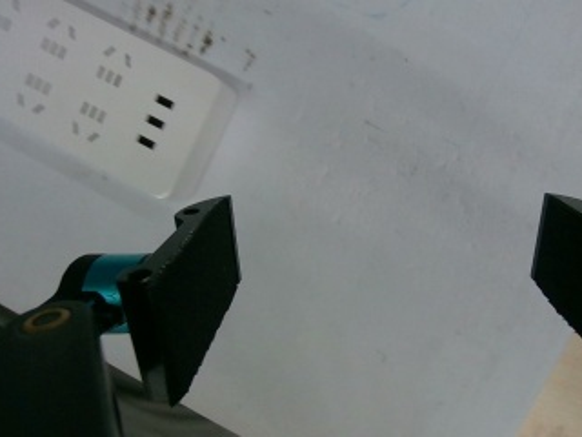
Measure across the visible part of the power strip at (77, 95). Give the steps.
Physical size ≈ 8.5 cm
Edges: (53, 145), (112, 26)
Size in pixels = sqrt((112 - 53)^2 + (145 - 26)^2) = 133 px
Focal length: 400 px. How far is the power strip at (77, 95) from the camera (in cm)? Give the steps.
Distance from the camera = focal length * physical size / size in pixels = 400 * 8.5 / 133 = 25.6 cm
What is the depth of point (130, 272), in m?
0.068
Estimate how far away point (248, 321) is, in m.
0.275
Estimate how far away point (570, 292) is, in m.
0.092
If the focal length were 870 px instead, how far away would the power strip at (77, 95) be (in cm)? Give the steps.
Distance from the camera = focal length * physical size / size in pixels = 870 * 8.5 / 133 = 55.6 cm
